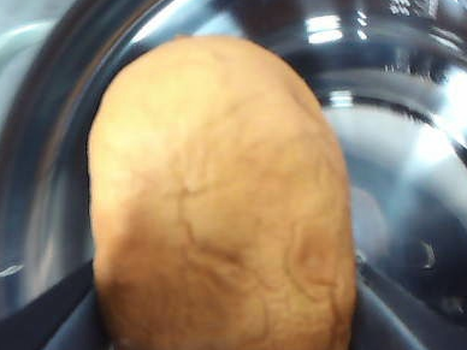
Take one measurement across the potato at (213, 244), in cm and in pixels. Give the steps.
Actual span ~ 4.8 cm
Opposite edges: (96, 251), (352, 237)
Span in pixels = sqrt((352 - 96)**2 + (251 - 237)**2) = 256 px
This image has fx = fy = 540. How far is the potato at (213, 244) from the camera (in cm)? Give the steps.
Depth = focal length * actual span / span in pixels = 540 * 4.8 / 256 = 10.1 cm
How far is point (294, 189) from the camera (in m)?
0.09
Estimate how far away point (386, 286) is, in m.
0.11
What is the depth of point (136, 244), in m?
0.10
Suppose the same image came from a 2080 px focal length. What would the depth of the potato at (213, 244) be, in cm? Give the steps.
Depth = focal length * actual span / span in pixels = 2080 * 4.8 / 256 = 39.0 cm
